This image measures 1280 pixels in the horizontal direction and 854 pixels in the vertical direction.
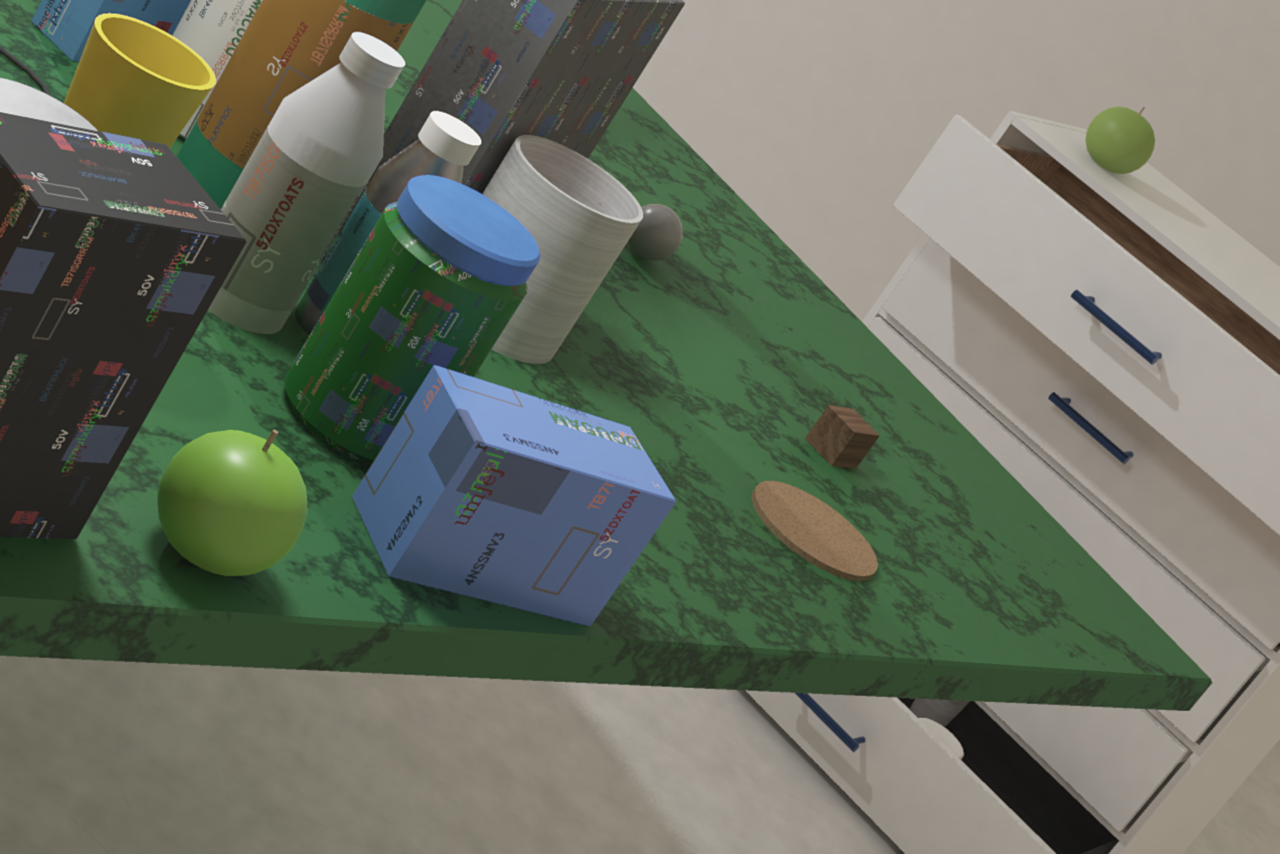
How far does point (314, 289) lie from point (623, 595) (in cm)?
23.3

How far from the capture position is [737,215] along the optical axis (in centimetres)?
185.9

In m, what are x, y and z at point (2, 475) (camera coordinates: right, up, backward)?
(-0.246, -0.019, -0.894)

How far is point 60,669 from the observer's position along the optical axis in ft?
6.815

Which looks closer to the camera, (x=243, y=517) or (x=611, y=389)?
(x=243, y=517)

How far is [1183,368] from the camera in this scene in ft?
8.101

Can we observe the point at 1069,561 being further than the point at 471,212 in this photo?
Yes

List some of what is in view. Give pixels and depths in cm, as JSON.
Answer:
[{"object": "box", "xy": [511, 498], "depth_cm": 106.2}, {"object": "bottle", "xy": [305, 184], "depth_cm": 115.7}]

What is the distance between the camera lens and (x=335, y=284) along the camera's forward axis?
47.96 inches

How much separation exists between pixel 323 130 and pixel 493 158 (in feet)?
0.726

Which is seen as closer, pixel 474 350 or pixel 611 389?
pixel 474 350

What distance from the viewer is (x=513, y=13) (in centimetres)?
132.0

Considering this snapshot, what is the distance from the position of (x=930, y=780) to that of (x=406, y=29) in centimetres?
158.0

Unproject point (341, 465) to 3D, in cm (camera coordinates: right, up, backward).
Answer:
(-14.5, -1.9, -112.8)

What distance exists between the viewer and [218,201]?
1.266 meters

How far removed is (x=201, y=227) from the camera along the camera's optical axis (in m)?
0.876

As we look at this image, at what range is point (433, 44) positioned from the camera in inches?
70.27

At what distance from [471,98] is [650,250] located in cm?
30.8
